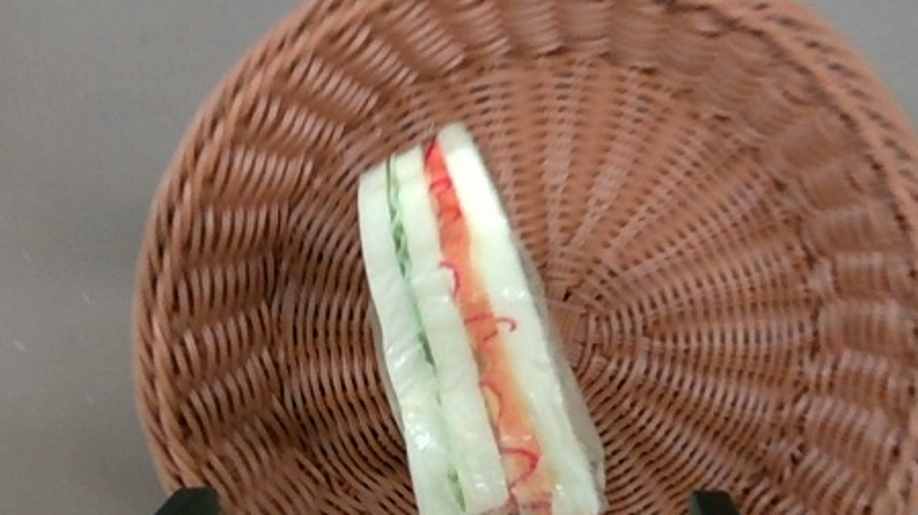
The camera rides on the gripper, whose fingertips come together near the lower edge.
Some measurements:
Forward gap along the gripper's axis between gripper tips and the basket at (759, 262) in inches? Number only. 6.2
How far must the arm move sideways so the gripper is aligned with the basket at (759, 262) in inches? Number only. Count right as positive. 4.3
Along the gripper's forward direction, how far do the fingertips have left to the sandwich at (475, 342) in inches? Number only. 2.9
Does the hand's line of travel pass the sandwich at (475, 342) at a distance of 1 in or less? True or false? true
